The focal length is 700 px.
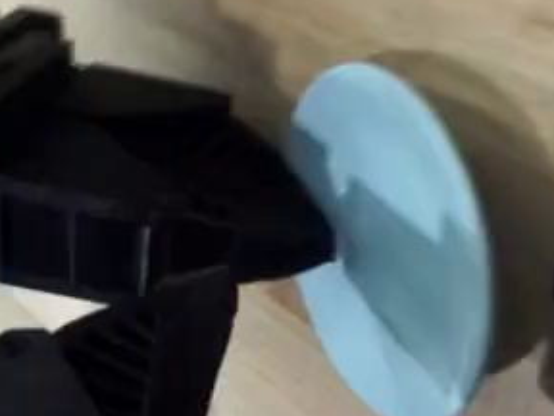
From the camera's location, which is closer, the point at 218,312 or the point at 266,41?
the point at 218,312

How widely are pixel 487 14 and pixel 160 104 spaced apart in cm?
11.6

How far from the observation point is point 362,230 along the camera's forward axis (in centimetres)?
23.0

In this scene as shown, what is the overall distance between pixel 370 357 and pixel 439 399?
0.039 metres

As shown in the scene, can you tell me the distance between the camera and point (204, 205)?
0.220 m

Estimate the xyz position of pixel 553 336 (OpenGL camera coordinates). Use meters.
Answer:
(0.084, -0.039, -0.205)

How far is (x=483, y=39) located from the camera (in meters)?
0.195

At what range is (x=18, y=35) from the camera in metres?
0.251

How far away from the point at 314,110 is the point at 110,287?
0.085 meters

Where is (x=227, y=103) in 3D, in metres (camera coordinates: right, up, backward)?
(-0.017, 0.038, -0.266)

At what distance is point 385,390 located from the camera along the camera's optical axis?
22.6 cm

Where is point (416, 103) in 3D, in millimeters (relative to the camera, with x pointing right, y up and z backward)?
(37, 28, -183)

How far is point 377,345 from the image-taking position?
23.0cm

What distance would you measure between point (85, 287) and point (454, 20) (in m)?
0.133

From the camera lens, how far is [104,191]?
0.204 m

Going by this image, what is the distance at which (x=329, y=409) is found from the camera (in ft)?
0.966

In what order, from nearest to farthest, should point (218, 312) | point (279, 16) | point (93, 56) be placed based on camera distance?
point (218, 312)
point (279, 16)
point (93, 56)

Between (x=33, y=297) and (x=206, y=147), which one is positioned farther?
(x=33, y=297)

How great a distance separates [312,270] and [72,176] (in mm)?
92

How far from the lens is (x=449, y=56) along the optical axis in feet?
0.674

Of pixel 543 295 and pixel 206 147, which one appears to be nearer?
pixel 543 295

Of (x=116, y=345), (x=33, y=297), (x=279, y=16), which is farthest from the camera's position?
(x=33, y=297)

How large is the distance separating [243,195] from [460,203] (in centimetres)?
8.6
